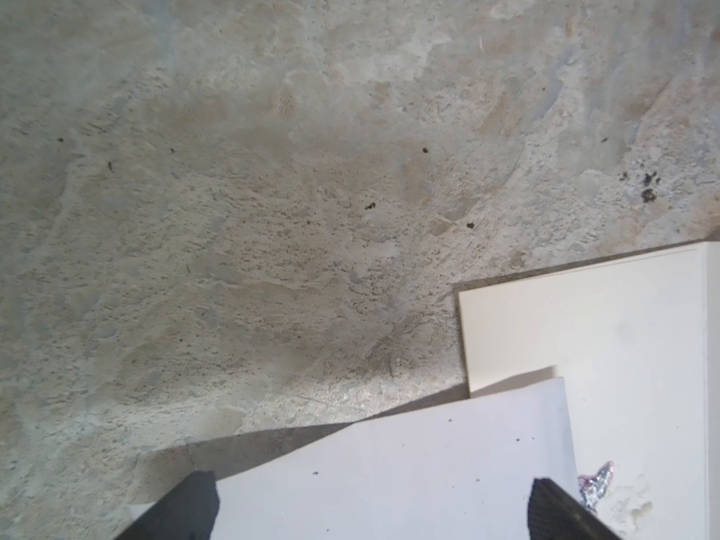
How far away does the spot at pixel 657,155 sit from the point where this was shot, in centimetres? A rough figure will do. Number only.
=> 14
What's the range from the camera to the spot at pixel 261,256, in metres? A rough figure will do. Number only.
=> 0.13
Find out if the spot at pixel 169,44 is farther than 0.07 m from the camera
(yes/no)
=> Yes.
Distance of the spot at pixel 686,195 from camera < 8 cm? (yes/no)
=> No.
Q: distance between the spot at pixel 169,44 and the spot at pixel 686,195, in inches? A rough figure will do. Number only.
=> 8
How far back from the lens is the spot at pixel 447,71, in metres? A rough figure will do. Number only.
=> 0.13
